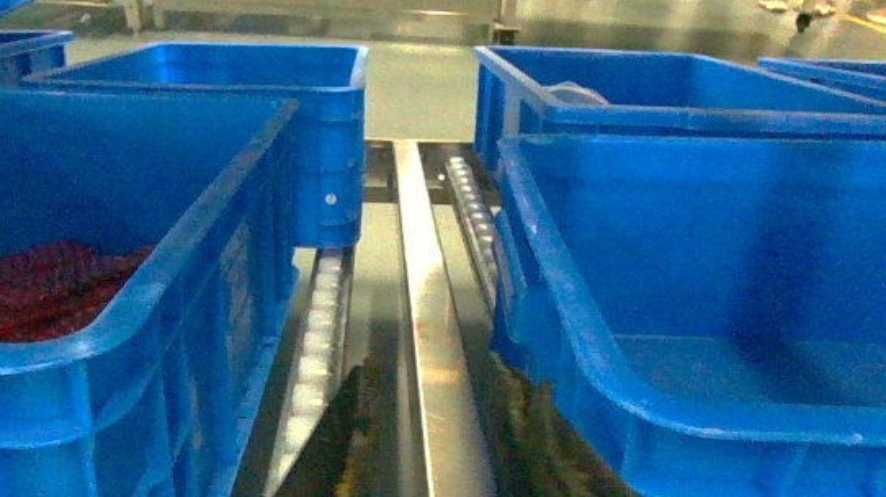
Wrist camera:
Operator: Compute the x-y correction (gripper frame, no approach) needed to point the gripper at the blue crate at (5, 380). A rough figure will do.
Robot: 11 centimeters left and 5 centimeters down
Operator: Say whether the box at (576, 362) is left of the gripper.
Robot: no
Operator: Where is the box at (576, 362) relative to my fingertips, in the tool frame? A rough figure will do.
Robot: 6 centimeters right, 7 centimeters down and 9 centimeters forward
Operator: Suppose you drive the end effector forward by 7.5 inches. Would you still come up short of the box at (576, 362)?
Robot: no
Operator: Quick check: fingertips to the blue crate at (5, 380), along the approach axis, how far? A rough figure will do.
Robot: 6 centimeters
